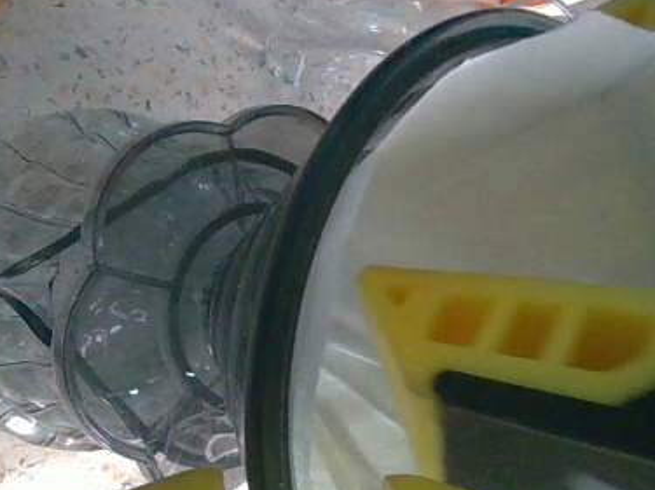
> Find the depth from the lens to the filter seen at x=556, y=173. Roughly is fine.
5 in
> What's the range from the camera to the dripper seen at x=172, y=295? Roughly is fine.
6 in
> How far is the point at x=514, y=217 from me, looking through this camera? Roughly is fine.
5 in
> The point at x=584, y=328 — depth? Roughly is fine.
4 in
